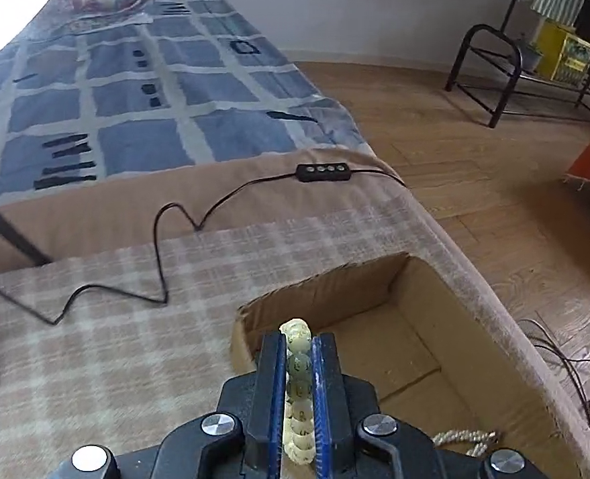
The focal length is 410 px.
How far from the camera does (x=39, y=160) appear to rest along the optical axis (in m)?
0.455

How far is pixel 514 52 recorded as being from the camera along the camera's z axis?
139.2 cm

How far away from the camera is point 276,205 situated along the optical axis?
0.446 metres

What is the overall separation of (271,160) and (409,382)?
0.308m

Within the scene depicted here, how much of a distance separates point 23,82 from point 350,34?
1401 mm

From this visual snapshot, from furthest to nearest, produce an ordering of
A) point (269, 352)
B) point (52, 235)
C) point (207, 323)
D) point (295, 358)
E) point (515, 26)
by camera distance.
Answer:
point (515, 26)
point (52, 235)
point (207, 323)
point (295, 358)
point (269, 352)

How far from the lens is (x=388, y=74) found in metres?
1.735

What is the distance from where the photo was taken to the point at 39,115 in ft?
1.727

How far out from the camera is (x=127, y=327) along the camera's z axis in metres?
0.312

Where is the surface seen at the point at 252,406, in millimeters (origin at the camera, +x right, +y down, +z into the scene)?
(-9, 37, 87)

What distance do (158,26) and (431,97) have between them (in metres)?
1.208

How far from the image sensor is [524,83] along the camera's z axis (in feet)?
6.566

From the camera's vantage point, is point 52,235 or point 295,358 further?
point 52,235

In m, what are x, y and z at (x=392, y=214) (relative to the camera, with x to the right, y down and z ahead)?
(0.112, -0.029, 0.466)

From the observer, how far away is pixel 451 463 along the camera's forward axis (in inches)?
2.85

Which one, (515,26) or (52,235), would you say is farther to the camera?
(515,26)

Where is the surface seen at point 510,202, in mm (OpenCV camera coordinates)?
(688, -119, 1194)

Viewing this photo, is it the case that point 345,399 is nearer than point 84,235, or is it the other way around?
point 345,399

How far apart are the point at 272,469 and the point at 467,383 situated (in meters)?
0.290

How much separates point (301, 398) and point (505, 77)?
8.018ft

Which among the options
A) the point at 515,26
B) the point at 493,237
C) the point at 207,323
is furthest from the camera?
the point at 515,26

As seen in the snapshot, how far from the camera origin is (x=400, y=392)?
0.311 m

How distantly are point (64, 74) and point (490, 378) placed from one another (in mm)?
785
